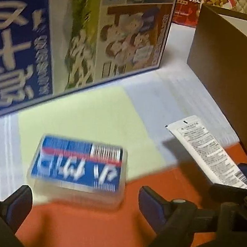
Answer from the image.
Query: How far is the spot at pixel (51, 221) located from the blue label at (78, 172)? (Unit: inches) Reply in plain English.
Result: I'd say 2.1 in.
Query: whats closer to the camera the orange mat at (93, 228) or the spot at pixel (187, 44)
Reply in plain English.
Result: The orange mat at (93, 228) is the nearer one.
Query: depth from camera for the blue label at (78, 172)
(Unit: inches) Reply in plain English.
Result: Estimated at 7.4 in.
